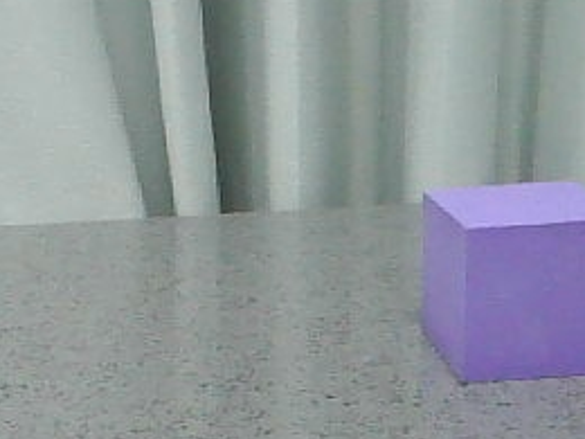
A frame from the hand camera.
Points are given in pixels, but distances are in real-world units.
Distance between pixel column 408, row 79 and pixel column 228, row 217 please 5.4 inches.
How much is the distance from pixel column 397, row 131 to the purple cube at column 529, row 278? 11.7 inches.
Compute the norm of the vector from pixel column 3, row 34 to pixel column 410, row 318. 11.7 inches.
How far is pixel column 410, row 318 beyond the purple cube at column 529, row 278 as seen from the camera? 3.0 inches.
please estimate depth for pixel column 388, row 176 27.4 inches.
Estimate the camera's range to pixel column 525, row 278. 15.8 inches.
